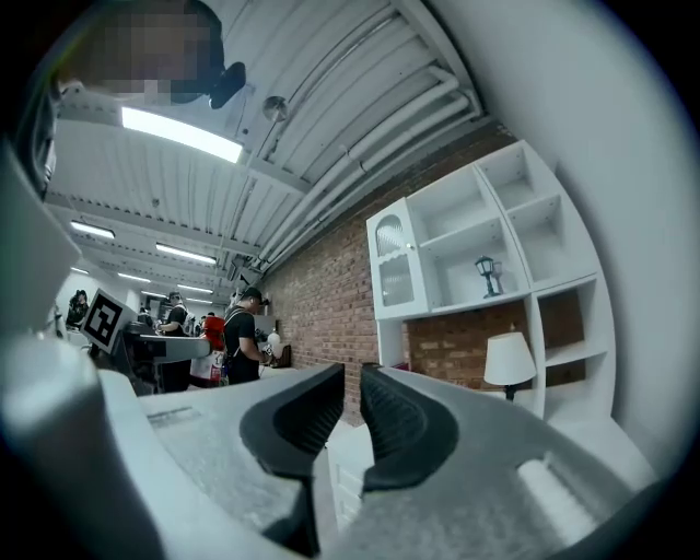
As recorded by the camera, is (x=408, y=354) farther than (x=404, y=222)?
Yes

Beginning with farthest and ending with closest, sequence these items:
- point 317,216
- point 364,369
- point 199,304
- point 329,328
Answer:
point 199,304 → point 317,216 → point 329,328 → point 364,369

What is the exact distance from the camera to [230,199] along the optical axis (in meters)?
1.898

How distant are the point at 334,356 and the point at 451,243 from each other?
138.0 cm

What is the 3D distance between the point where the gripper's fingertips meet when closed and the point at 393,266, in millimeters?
800

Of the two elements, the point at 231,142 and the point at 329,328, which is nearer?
the point at 231,142

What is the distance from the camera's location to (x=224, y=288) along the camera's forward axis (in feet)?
13.420

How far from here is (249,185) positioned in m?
1.747

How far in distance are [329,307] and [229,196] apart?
2063 millimetres

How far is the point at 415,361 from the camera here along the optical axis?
3.159 feet

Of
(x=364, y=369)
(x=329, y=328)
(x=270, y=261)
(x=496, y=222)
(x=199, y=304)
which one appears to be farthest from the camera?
(x=199, y=304)

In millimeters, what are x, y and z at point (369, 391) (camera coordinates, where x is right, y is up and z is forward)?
(11, -69, 90)

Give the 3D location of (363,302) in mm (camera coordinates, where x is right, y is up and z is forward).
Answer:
(107, -202, 1386)

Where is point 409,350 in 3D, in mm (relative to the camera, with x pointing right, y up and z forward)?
(387, -475, 1006)

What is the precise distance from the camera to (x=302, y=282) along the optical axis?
225.0 centimetres

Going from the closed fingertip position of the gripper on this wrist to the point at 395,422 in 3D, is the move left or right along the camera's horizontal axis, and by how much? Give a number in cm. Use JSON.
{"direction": "right", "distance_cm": 2.9}

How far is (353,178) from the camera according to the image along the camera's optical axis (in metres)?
1.397

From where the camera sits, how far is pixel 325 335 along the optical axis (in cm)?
166.8

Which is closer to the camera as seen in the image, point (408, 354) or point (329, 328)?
point (408, 354)

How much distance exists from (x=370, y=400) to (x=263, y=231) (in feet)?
10.393

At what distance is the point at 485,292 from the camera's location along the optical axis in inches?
27.85

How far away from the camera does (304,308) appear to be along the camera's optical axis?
6.824 feet

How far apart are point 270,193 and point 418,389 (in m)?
2.462

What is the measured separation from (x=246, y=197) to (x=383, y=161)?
1.848 m

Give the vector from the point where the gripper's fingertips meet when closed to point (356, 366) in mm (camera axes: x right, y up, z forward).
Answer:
(49, -694, 1192)

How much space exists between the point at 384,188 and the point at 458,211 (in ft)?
2.764

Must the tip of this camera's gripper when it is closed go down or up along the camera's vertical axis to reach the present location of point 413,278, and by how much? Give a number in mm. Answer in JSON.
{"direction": "up", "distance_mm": 55}
